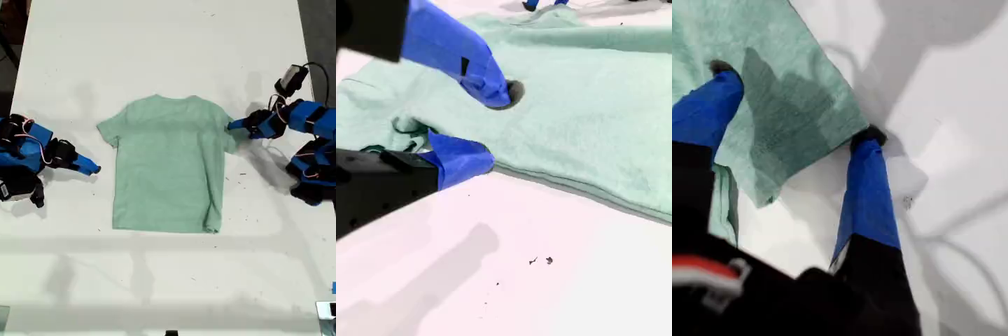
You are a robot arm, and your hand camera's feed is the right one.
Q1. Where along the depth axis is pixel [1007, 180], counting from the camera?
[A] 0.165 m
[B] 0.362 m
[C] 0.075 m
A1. A

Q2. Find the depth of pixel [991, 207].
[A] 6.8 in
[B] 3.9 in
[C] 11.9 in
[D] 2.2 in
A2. A

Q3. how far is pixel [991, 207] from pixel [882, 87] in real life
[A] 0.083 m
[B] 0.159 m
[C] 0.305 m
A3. A

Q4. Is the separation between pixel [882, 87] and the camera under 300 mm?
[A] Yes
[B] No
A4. A

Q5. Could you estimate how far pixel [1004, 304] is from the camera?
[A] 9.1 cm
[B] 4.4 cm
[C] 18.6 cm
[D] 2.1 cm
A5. C

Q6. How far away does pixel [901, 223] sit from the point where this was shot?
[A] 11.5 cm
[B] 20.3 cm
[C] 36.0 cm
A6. B

